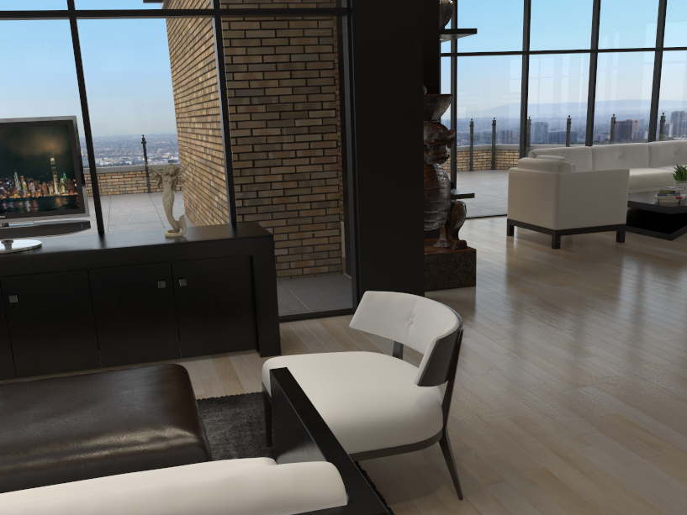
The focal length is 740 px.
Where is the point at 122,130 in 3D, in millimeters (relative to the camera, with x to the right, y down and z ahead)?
(-1394, -794, 4768)

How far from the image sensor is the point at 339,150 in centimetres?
519

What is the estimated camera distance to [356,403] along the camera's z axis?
250 cm

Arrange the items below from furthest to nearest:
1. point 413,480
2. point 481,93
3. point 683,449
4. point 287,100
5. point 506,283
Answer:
point 481,93 > point 506,283 > point 287,100 > point 683,449 > point 413,480

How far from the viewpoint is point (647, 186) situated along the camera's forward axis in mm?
9485

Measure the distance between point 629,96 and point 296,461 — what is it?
32.2 ft

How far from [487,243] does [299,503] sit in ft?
23.0

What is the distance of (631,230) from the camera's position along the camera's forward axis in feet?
27.3

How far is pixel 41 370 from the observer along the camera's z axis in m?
4.18

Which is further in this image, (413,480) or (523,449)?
(523,449)

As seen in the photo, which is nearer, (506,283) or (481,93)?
(506,283)

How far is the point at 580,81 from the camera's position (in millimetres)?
10064

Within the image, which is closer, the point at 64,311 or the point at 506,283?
the point at 64,311

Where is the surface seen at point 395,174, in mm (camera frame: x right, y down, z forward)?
(359, -568, 5227)

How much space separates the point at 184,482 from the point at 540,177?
6.94 meters

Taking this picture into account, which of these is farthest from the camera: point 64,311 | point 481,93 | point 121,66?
point 481,93

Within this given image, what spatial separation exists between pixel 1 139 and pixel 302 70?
6.32 feet

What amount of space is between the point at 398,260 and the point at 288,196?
915mm

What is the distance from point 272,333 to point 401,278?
1.30m

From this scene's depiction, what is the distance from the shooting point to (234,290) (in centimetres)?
442

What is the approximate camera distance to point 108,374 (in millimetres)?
2802

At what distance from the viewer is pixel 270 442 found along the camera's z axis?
3161mm

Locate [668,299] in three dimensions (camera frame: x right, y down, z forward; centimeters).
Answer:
(236, 31, 544)
